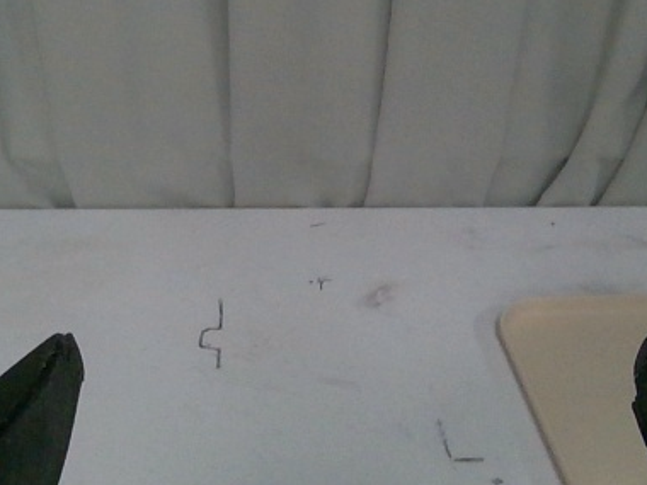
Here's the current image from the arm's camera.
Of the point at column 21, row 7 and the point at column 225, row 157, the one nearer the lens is the point at column 21, row 7.
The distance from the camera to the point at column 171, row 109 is 53 cm.
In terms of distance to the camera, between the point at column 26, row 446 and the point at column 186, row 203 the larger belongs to the point at column 186, row 203.
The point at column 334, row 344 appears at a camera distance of 48 cm.
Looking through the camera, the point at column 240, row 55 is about 50 cm away.
